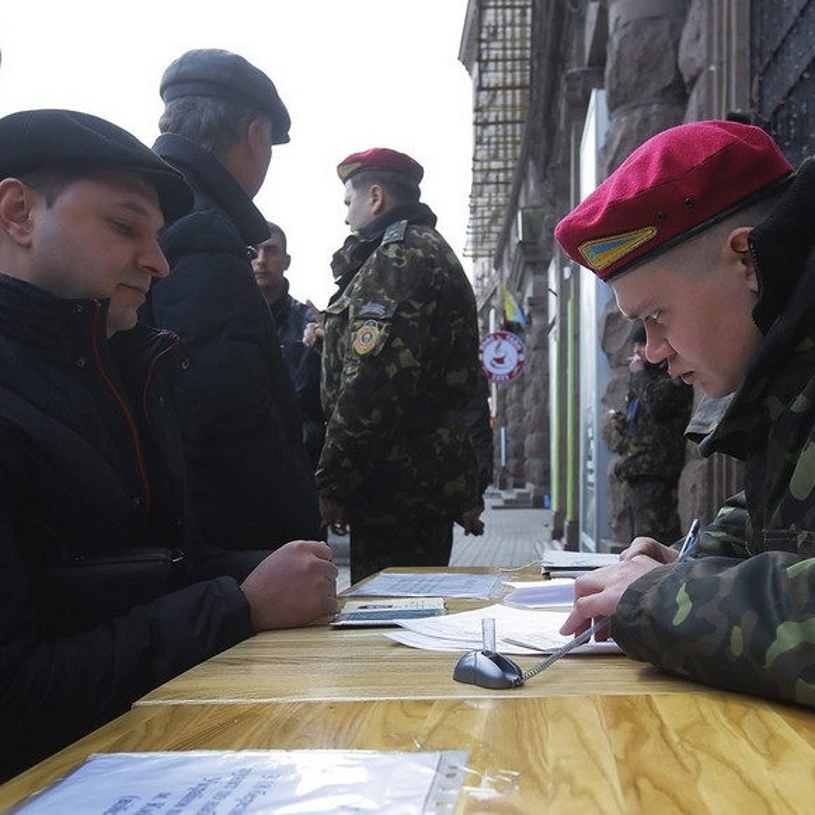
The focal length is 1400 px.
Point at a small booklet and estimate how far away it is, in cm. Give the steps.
Location: (387, 612)
Edges: (333, 619), (443, 605)
Span in pixels = √((443 - 333)² + (619 - 605)²) = 111 px
Physical span ≈ 13.8 cm
Depth = focal length · physical span / span in pixels = 1400 · 13.8 / 111 = 174.1 cm
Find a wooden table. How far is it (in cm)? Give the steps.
Location: (386, 669)
Edges: (142, 699), (697, 686)
Span in pixels = √((697 - 142)² + (699 - 686)²) = 555 px
Physical span ≈ 54.6 cm
Depth = focal length · physical span / span in pixels = 1400 · 54.6 / 555 = 137.7 cm
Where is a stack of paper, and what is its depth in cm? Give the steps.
Location: (257, 784)
Edges: (17, 810), (463, 772)
Span in pixels = √((463 - 17)² + (810 - 772)²) = 448 px
Physical span ≈ 33.6 cm
Depth = focal length · physical span / span in pixels = 1400 · 33.6 / 448 = 105.0 cm
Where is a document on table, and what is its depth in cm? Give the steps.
Location: (507, 633)
Edges: (389, 633), (619, 650)
Span in pixels = √((619 - 389)² + (650 - 633)²) = 231 px
Physical span ≈ 25.7 cm
Depth = focal length · physical span / span in pixels = 1400 · 25.7 / 231 = 155.8 cm
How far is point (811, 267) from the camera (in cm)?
142.2
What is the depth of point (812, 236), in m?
1.459
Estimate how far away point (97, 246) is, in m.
1.680
